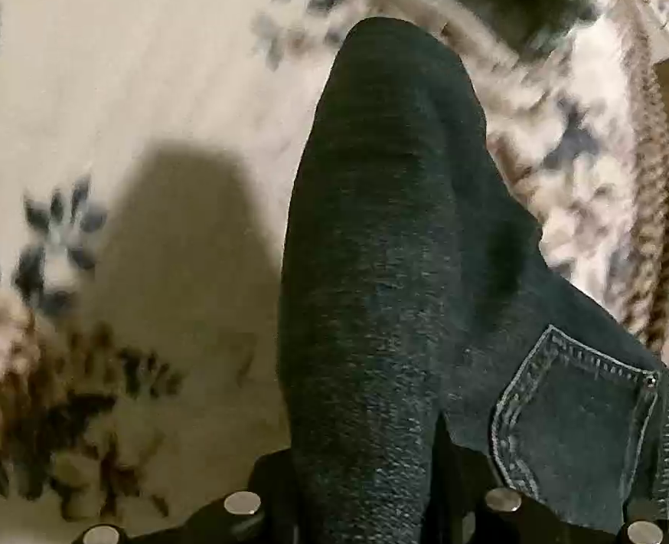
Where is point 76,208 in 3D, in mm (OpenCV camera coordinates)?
(-145, -37, 235)

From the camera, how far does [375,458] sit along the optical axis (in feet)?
0.301

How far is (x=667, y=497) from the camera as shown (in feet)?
0.652

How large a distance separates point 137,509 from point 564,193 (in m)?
0.471

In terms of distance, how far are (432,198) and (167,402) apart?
7.58 inches

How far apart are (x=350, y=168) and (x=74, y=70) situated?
8.44 inches

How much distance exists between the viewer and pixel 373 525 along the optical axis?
8.5 cm

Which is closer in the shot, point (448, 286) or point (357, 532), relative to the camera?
point (357, 532)

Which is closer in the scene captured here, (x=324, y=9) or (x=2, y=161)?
(x=2, y=161)

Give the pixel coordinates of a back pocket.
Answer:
(579, 411)

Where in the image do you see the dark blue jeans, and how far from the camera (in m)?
(396, 260), 0.119 m

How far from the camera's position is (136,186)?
0.253 m

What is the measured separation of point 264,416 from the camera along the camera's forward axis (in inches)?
10.70

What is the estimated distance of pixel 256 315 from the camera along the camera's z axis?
0.277 m

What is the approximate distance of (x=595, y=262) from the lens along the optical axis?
0.456m

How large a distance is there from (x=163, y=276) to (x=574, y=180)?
42.8cm

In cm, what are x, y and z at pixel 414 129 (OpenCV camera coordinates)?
(2.6, -4.6, 14.7)

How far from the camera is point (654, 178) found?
0.581 meters

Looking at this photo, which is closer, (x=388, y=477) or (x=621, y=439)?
(x=388, y=477)
